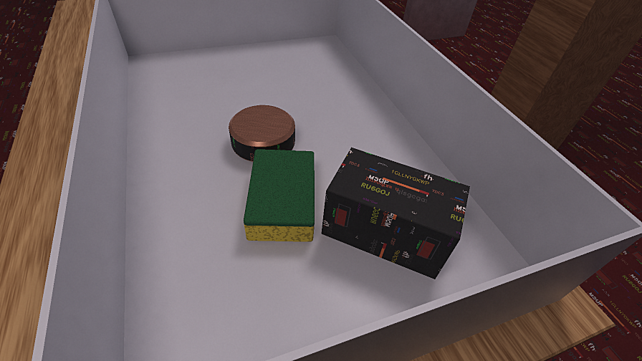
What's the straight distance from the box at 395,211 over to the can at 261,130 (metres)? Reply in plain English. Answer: My estimate is 0.209m.
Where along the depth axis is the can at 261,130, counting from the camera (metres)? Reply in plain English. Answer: The camera is 0.437m from the can at 261,130.
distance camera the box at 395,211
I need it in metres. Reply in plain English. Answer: Estimated at 0.313m.
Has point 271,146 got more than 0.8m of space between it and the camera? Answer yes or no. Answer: No.
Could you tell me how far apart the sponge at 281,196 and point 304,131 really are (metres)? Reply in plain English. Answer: Roughly 0.157m.
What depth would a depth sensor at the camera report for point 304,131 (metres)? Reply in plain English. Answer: The depth is 0.497m.
